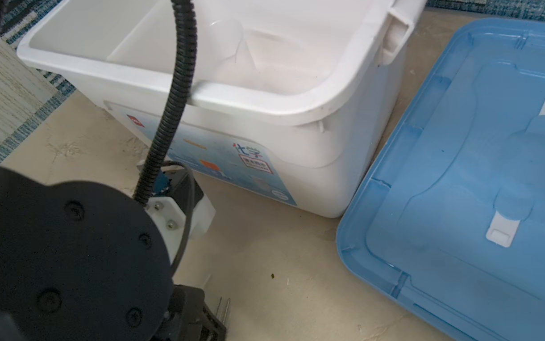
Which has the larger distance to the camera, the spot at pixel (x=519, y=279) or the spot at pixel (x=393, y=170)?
spot at pixel (x=393, y=170)
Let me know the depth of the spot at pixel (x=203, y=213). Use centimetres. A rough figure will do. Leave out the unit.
26
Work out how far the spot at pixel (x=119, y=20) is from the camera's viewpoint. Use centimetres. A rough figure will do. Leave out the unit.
38
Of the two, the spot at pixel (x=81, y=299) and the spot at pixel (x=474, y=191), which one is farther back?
spot at pixel (x=474, y=191)
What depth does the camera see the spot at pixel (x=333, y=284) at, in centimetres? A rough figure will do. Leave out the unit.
27
